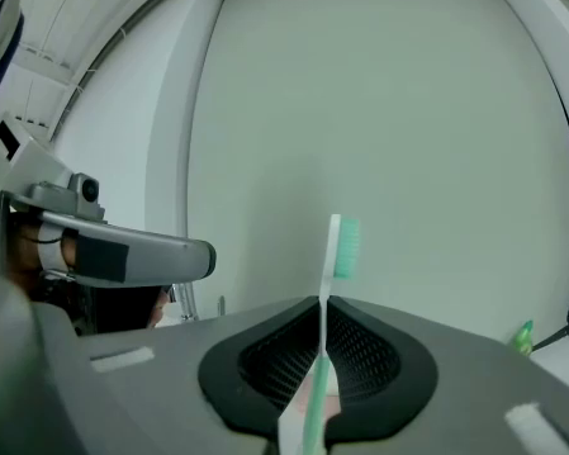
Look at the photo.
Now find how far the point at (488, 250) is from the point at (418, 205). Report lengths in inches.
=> 10.5
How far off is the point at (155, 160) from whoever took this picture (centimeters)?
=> 60.8
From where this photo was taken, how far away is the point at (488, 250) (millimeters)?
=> 359
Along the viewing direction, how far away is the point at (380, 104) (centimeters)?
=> 44.5
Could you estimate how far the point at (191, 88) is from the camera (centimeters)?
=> 70.2
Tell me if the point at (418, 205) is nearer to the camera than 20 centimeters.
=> No.
